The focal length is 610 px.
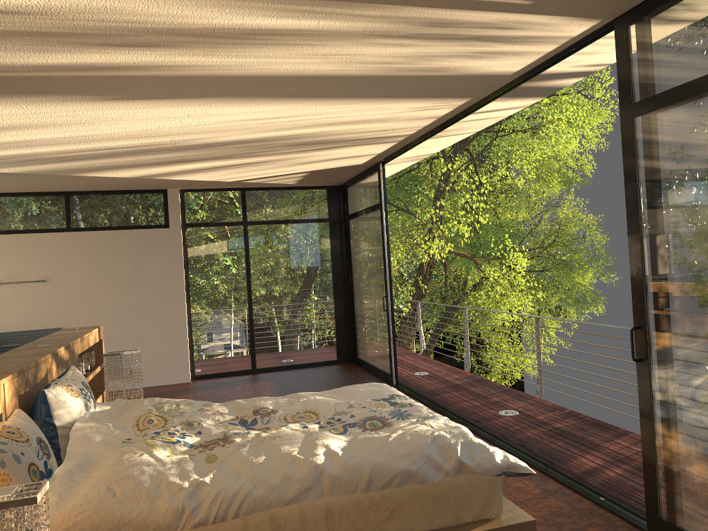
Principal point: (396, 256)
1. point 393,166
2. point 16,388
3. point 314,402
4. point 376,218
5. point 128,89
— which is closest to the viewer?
point 128,89

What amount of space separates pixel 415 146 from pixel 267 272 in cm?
311

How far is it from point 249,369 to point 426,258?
3.59m

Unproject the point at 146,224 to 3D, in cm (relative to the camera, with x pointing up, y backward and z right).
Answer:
(41, -777, -318)

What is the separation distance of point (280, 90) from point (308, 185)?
204 inches

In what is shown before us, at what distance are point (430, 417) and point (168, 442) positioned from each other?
124 centimetres

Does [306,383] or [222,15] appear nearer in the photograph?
[222,15]

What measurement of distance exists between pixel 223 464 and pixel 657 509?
1987 millimetres

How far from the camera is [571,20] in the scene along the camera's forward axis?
281cm

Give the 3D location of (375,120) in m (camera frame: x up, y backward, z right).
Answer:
(0.95, -4.28, -0.15)

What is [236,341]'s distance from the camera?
8093 mm

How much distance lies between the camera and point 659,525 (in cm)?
285

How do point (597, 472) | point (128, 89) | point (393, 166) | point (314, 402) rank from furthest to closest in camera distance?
point (393, 166) → point (597, 472) → point (314, 402) → point (128, 89)

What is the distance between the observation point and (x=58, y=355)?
145 inches

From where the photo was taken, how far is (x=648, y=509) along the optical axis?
2916 mm

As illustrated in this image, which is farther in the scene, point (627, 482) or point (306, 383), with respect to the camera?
point (306, 383)

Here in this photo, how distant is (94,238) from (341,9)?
6492 millimetres

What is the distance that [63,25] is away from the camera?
1.77 m

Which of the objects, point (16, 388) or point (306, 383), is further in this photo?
point (306, 383)

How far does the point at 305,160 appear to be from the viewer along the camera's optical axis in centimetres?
546

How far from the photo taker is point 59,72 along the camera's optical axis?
2.12 metres

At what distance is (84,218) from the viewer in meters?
7.55

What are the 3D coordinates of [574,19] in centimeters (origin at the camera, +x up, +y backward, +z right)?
(109, -280, 82)
